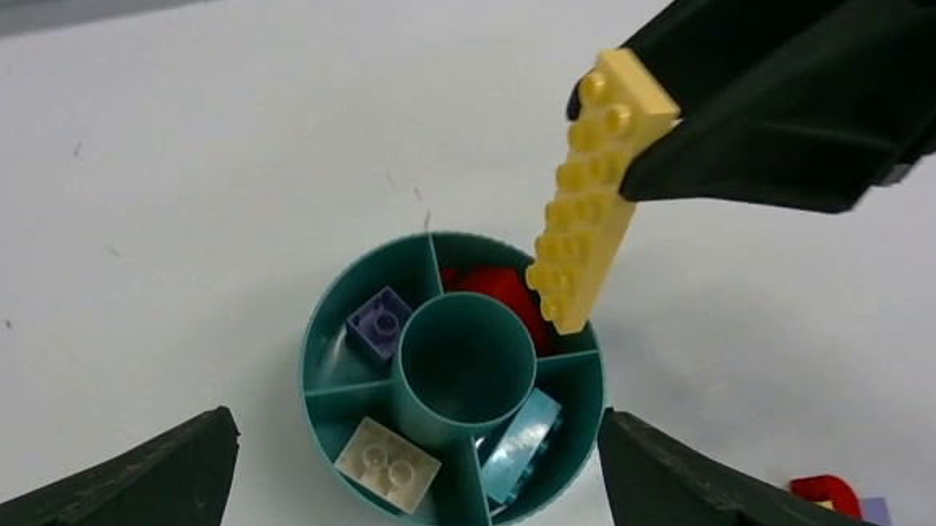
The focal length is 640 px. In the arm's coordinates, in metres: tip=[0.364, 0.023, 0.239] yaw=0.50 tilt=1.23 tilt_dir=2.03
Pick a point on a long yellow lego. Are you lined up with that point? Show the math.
Long yellow lego: at (625, 110)
Going straight down, the gripper lands at: (382, 510)
Gap right in the picture ≈ 0.055 m
Gap up in the picture ≈ 0.085 m
Picture right, in the arm's axes = (cos(yaw), sin(yaw)) = (cos(0.50), sin(0.50)) = (0.878, 0.479)
Picture up, in the arm's axes = (-sin(yaw), cos(yaw)) = (-0.479, 0.878)
Move = gap right · picture right + gap up · picture up = 0.055 · (0.878, 0.479) + 0.085 · (-0.479, 0.878) = (0.008, 0.101) m
Goal = tip + move = (0.364, 0.023) + (0.008, 0.101) = (0.372, 0.124) m
Length of the move = √(0.008² + 0.101²) = 0.101 m
Lined up (within 0.02 m)? 0.101 ≥ 0.02, so no
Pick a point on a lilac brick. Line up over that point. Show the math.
Lilac brick: at (378, 322)
Going straight down, the gripper lands at: (382, 510)
Gap right in the picture ≈ -0.006 m
Gap up in the picture ≈ 0.101 m
Picture right, in the arm's axes = (cos(yaw), sin(yaw)) = (cos(0.50), sin(0.50)) = (0.878, 0.479)
Picture up, in the arm's axes = (-sin(yaw), cos(yaw)) = (-0.479, 0.878)
Move = gap right · picture right + gap up · picture up = -0.006 · (0.878, 0.479) + 0.101 · (-0.479, 0.878) = (-0.054, 0.086) m
Goal = tip + move = (0.364, 0.023) + (-0.054, 0.086) = (0.310, 0.109) m
Length of the move = √((-0.054)² + 0.086²) = 0.102 m
Lined up before the move (within 0.02 m)? 0.102 ≥ 0.02, so no
